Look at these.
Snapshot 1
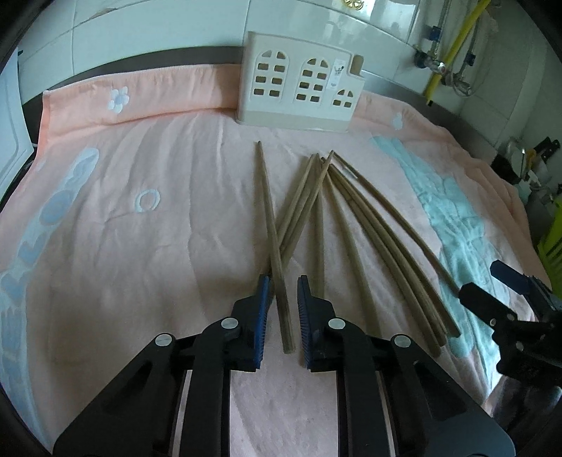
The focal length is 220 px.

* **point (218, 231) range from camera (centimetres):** 16.3
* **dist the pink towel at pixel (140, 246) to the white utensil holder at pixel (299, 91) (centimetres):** 27.5
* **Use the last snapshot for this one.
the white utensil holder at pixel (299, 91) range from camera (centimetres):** 26.4
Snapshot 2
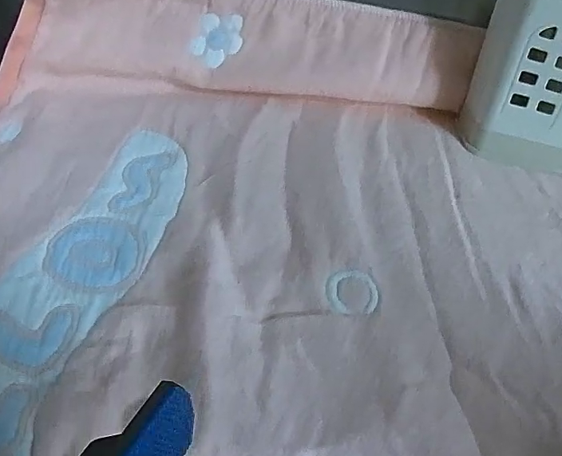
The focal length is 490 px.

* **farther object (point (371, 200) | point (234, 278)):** point (371, 200)
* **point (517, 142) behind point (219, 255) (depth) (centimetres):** 9.2
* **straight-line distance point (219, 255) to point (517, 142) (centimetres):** 24.4
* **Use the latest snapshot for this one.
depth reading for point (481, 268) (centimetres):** 25.8
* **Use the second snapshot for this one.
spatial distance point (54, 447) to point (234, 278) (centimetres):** 11.9
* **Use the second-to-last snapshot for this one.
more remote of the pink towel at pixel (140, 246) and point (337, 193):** point (337, 193)
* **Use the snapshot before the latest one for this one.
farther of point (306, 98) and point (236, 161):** point (306, 98)
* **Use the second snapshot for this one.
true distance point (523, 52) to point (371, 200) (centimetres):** 15.5
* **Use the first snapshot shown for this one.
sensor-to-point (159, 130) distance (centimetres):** 24.8
